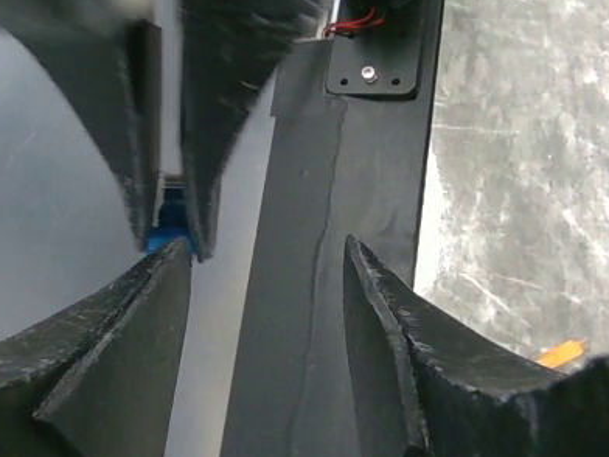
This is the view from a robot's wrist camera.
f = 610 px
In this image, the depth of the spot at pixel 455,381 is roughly 68 millimetres.
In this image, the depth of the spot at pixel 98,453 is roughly 83 millimetres.
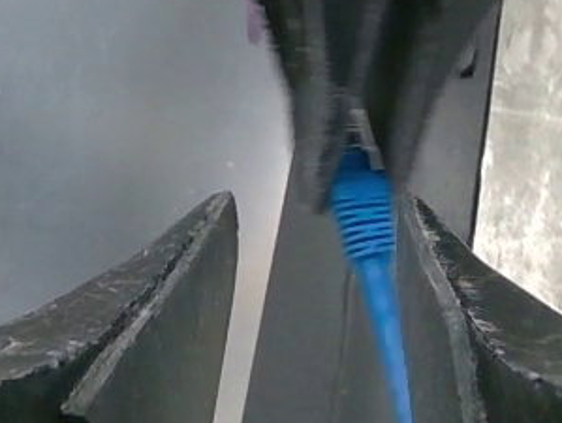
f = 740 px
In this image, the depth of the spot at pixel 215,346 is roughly 133 millimetres.
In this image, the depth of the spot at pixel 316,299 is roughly 453 millimetres.
